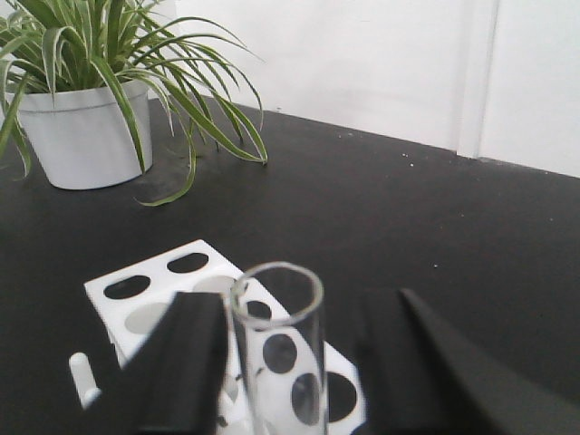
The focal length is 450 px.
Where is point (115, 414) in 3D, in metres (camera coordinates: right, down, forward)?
(-0.027, 0.033, 0.070)

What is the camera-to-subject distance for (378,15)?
670mm

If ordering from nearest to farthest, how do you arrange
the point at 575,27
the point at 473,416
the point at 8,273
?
the point at 473,416, the point at 8,273, the point at 575,27

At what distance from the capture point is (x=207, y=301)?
0.104 metres

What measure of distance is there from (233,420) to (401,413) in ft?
0.318

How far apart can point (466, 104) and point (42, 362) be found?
0.565 meters

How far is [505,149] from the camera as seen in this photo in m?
0.602

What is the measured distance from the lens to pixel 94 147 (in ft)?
1.865

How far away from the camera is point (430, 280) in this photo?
0.383 meters

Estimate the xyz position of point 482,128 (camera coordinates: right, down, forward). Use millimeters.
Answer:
(261, -101, 612)

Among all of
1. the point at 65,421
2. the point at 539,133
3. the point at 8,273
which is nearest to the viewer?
the point at 65,421

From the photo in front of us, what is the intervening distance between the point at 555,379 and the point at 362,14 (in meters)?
0.571

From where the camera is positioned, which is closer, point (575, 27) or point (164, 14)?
point (575, 27)

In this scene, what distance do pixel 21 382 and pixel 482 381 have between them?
0.321 m

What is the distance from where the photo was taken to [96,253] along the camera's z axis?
446mm

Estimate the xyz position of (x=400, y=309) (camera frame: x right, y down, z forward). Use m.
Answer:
(0.024, 0.024, 0.099)

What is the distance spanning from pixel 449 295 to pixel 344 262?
9.5cm

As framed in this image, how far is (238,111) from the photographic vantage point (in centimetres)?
64.9

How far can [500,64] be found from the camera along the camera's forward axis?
0.569 meters

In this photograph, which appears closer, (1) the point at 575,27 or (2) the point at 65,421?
(2) the point at 65,421

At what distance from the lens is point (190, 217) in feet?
1.664

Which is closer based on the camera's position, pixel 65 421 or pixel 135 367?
pixel 135 367

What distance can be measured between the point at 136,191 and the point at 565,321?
1.571 ft
